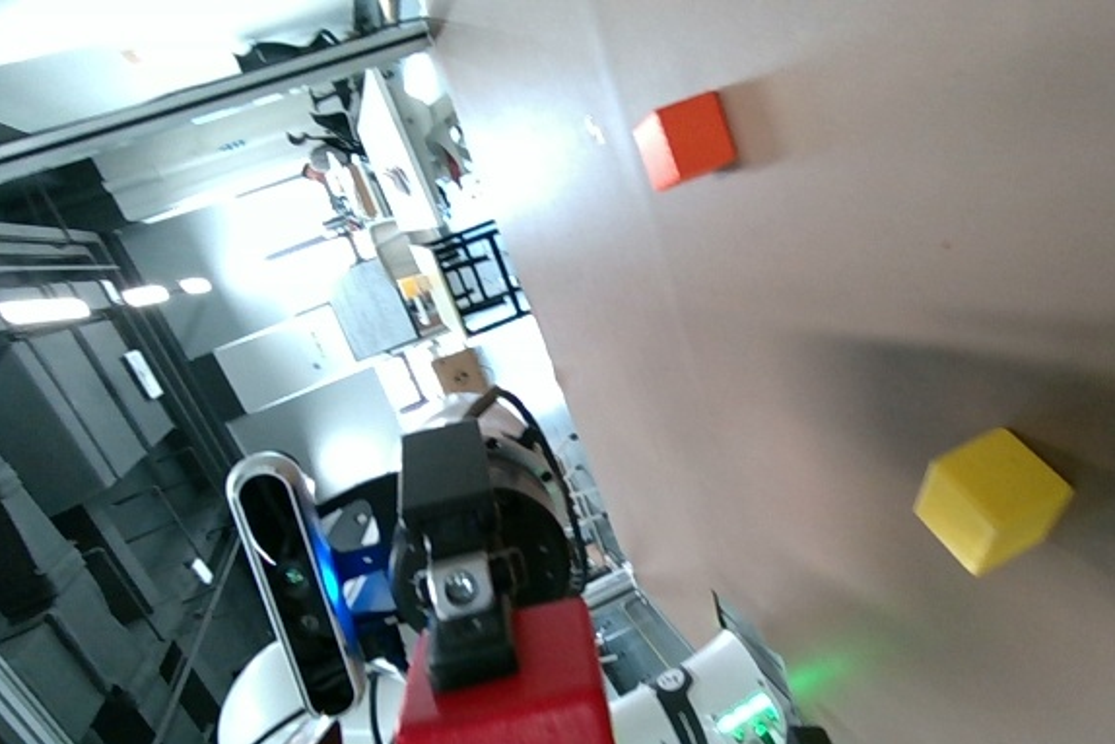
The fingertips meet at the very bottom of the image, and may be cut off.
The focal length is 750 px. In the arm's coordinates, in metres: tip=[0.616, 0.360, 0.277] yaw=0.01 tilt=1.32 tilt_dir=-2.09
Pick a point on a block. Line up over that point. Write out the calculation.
Block: pixel (991, 500)
Where the gripper would land: (573, 742)
Error right in the image ≈ -0.029 m (measured in the arm's xy plane; from this camera angle, the point appears right of the landing spot)
Error up in the image ≈ -0.168 m (measured in the arm's xy plane; from this camera angle, the point appears above the landing spot)
Image right, in the arm's axes = (cos(yaw), sin(yaw)) = (cos(0.01), sin(0.01)) = (1.000, 0.010)
Image up, in the arm's axes = (-sin(yaw), cos(yaw)) = (-0.010, 1.000)
Move = error right * image right + error up * image up = -0.029 * (1.000, 0.010) + (-0.168) * (-0.010, 1.000) = (-0.027, -0.168) m
Goal = tip + move = (0.616, 0.360) + (-0.027, -0.168) = (0.589, 0.192) m
Distance to move = sqrt((-0.027)^2 + (-0.168)^2) = 0.170 m
Lined up before the move (within 0.02 m)? 0.170 >= 0.02, so no
